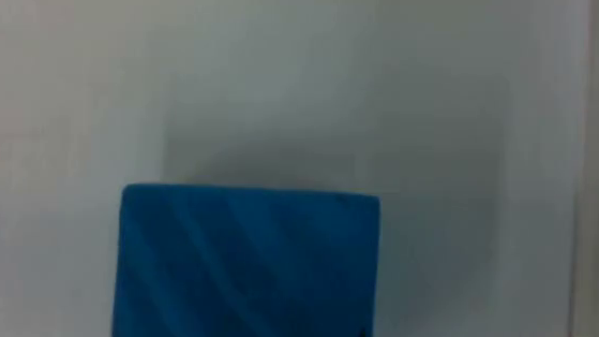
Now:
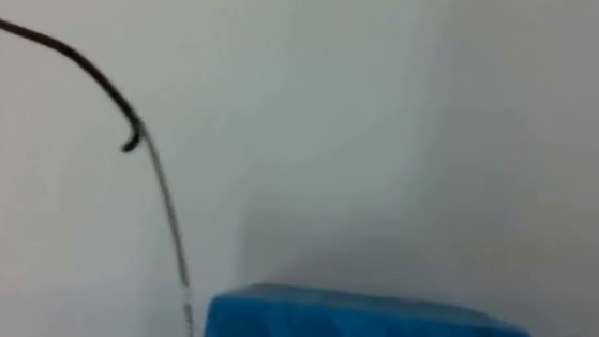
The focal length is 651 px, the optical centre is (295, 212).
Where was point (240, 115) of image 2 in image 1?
[16, 28]
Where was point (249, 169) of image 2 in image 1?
[27, 77]
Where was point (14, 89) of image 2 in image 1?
out of view
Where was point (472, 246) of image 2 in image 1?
[223, 138]
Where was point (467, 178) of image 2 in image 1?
[218, 80]
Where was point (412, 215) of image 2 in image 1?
[172, 113]
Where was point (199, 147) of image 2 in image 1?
out of view
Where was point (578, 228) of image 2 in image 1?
[309, 118]
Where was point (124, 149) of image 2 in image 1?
out of view
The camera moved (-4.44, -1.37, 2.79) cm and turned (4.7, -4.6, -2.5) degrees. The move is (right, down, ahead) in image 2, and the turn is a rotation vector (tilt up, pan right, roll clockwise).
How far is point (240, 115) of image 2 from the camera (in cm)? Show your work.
Same point in image 1: (16, 28)
Lens distortion: small
Corrected for the turn = (16, 28) rotated by (-4.7, 4.6, 2.5) degrees = (87, 79)
Disparity in x = 87 - 240 = -153 px
Pixels from centre = 87 - 295 = -208 px
Depth = (focal length × move right - pixels from centre × move ahead) / disparity = (651 × (-4.44) - (-208) × 2.79) / (-153) = (-2890.44 - (-580.32)) / (-153) = -2310.12 / (-153) = 15.1 cm
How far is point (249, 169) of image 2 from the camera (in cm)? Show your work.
Same point in image 1: (27, 77)
Lens distortion: small
Corrected for the turn = (27, 77) rotated by (-4.7, 4.6, 2.5) degrees = (94, 125)
Disparity in x = 94 - 249 = -155 px
Pixels from centre = 94 - 295 = -201 px
Depth = (focal length × move right - pixels from centre × move ahead) / disparity = (651 × (-4.44) - (-201) × 2.79) / (-155) = (-2890.44 - (-560.79)) / (-155) = -2329.65 / (-155) = 15.0 cm
